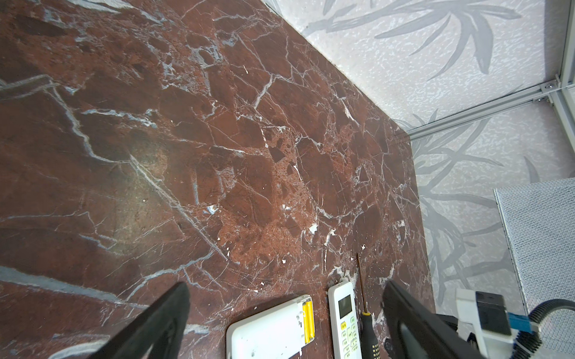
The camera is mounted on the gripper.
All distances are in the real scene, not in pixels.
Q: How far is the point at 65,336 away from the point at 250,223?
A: 170 millimetres
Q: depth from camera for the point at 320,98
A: 423 millimetres
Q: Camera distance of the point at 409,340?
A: 80 millimetres
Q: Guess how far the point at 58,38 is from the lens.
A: 174 millimetres
